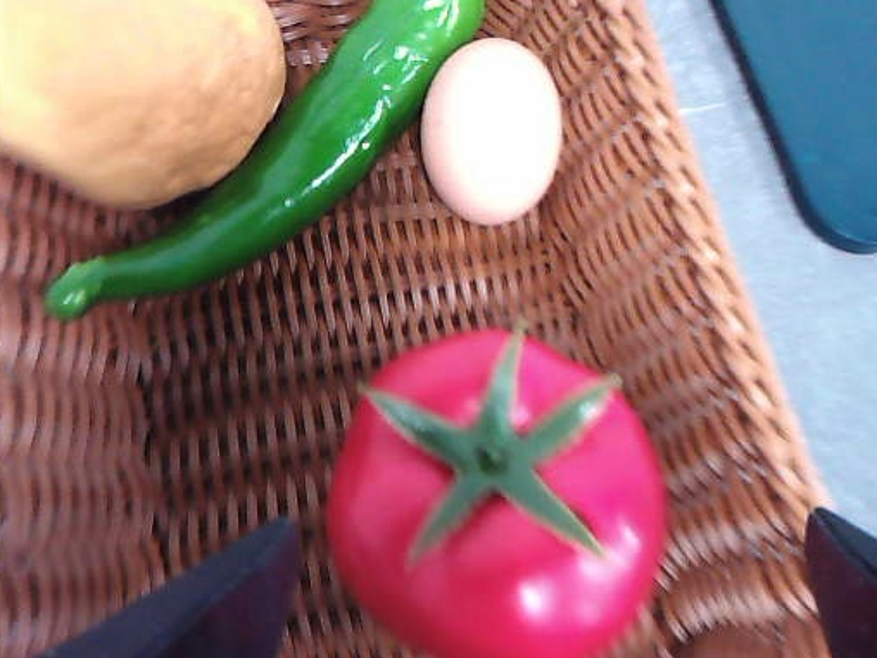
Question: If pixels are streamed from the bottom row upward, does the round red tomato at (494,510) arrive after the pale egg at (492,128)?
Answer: no

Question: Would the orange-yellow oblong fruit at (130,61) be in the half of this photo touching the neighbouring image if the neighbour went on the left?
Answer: yes

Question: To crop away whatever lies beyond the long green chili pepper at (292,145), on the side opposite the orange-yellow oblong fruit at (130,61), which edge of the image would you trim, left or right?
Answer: right

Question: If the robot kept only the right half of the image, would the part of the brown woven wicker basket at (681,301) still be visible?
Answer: yes

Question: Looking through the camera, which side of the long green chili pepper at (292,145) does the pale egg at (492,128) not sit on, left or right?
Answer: left

